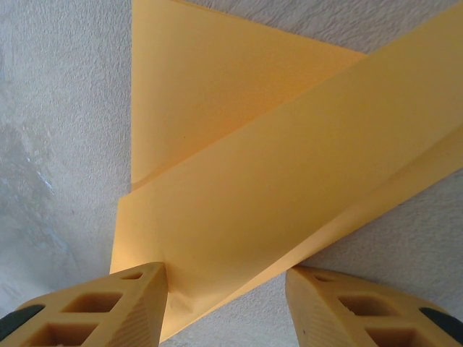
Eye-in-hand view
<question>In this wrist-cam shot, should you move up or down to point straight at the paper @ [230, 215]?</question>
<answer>Direction: up.</answer>
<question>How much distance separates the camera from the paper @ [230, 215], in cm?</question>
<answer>I'd say 8.0 cm.</answer>
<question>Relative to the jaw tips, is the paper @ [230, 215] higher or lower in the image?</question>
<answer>In the image, the paper @ [230, 215] appears higher than the jaw tips.</answer>
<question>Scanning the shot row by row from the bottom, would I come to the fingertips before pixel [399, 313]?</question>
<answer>No.</answer>
